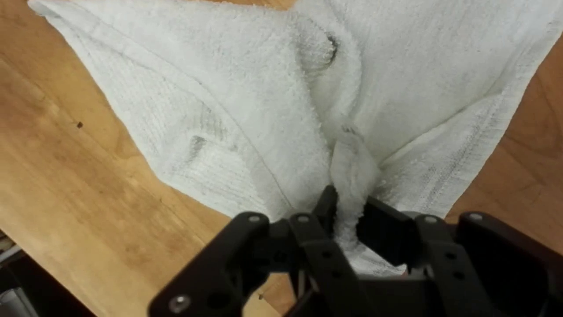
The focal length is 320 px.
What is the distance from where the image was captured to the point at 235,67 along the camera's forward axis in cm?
18.8

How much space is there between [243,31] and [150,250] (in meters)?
0.23

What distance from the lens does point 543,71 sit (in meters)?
0.22

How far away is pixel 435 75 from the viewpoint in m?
0.21

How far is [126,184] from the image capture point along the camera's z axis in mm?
293

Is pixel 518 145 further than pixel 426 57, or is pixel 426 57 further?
pixel 518 145

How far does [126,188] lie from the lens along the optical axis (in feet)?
0.96

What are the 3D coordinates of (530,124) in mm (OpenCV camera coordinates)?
(178, -26, 232)

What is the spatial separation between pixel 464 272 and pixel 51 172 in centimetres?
34.1

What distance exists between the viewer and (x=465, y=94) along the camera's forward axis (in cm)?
21.2

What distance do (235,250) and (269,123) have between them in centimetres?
10.1

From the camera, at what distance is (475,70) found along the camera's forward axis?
208 mm

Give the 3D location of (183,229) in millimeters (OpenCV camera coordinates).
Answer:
(-91, 63, 297)

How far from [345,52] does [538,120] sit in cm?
14.9

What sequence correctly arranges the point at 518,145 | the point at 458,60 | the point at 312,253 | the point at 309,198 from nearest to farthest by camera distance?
the point at 312,253 < the point at 309,198 < the point at 458,60 < the point at 518,145

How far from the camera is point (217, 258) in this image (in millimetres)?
100

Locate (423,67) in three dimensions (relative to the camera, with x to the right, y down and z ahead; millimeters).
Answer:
(94, -62, 217)

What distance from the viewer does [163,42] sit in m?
0.19

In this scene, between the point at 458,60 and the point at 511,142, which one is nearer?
the point at 458,60

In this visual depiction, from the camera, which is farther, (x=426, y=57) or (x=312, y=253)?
(x=426, y=57)

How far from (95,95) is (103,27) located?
9.6 cm

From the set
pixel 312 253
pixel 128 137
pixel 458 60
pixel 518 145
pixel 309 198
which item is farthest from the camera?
pixel 128 137
